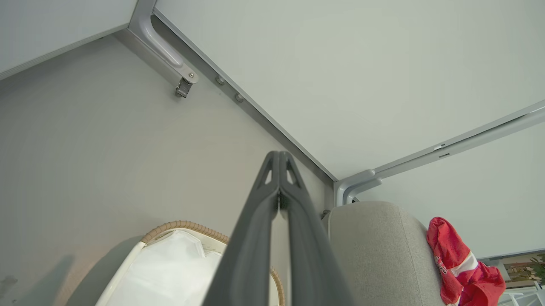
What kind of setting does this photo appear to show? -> An indoor room
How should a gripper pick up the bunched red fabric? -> Pinch a raised fold of the cloth and lift it slowly so it doesn't snag.
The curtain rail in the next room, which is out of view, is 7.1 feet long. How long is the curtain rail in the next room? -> The curtain rail in the next room is 7.1 feet long.
Estimate the distance between the camera and the clothing located at (460, 263). I need it in inches. A rough figure will do. Leave out the unit. -> 20
What's the straight distance from the seat located at (382, 250) over to the clothing located at (460, 263) (inches)? A rough figure will do. Leave out the unit. -> 7
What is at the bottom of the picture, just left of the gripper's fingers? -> It is a basket with a woven-looking rim and a white lining.
